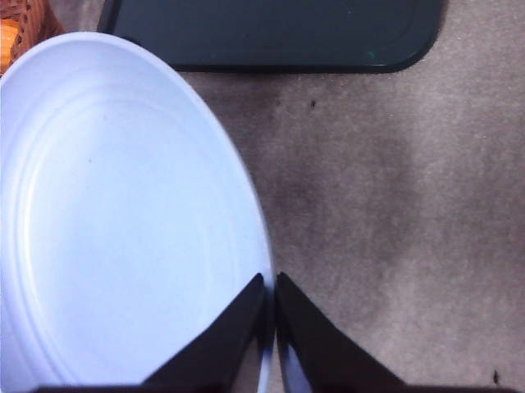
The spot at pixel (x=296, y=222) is 0.0 cm above the table.
